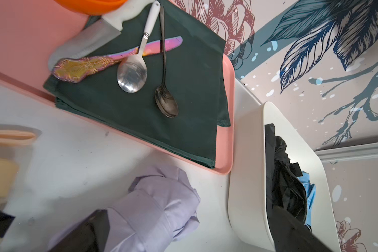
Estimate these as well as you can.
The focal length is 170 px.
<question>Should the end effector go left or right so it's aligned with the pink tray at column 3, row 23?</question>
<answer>Left.</answer>
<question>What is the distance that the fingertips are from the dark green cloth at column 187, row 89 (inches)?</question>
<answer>8.8 inches.</answer>
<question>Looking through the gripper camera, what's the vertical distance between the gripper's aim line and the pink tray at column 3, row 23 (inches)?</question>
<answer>Up by 3.6 inches.</answer>
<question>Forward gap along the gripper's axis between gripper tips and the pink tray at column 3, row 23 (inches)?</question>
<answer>4.6 inches.</answer>
